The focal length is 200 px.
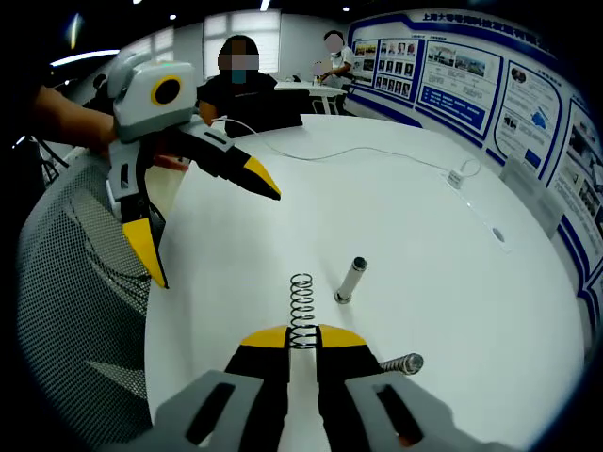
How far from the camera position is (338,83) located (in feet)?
6.560

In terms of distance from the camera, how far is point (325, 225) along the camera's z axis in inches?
9.82

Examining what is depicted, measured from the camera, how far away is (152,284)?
0.546ft

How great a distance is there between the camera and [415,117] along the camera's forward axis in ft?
7.022

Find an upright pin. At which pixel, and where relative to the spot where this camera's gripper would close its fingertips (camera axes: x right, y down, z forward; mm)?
[350, 281], offset (32, -23, 28)

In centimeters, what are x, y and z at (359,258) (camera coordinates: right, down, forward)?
(4.1, 1.9, 14.4)

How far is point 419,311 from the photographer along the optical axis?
0.173 meters

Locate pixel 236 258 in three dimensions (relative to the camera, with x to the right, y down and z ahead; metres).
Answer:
(-0.074, 0.028, 0.204)

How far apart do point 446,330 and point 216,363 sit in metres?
0.229

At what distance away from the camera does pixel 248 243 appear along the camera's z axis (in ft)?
0.722

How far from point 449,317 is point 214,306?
0.825 ft

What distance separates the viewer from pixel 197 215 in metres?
0.247

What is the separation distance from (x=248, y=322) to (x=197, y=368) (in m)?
0.066

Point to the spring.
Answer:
(301, 304)

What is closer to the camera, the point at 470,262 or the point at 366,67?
the point at 470,262

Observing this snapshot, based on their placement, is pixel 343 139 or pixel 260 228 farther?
pixel 343 139

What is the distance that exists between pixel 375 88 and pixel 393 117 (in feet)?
2.524

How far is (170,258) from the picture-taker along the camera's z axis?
0.635 feet

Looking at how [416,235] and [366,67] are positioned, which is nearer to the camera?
[416,235]
